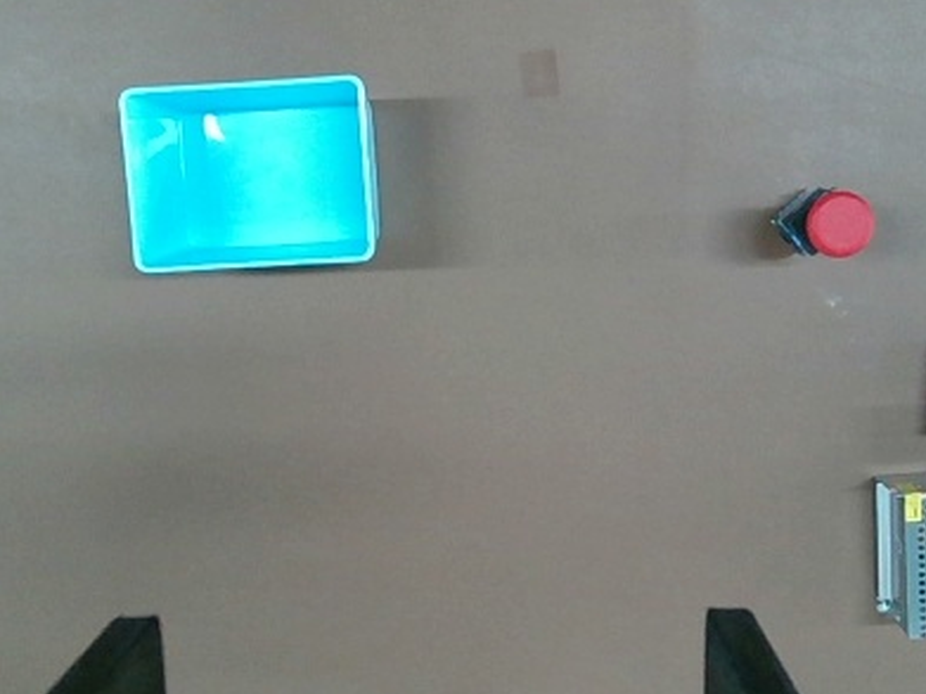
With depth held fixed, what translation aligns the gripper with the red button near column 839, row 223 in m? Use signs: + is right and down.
+0.205, -0.067

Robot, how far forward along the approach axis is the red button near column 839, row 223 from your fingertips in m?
0.367

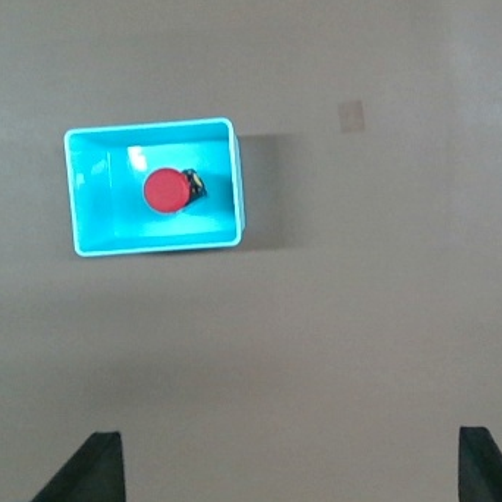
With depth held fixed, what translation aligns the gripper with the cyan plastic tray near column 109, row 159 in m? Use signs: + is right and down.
-0.203, -0.094

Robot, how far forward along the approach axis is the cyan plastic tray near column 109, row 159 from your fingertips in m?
0.390

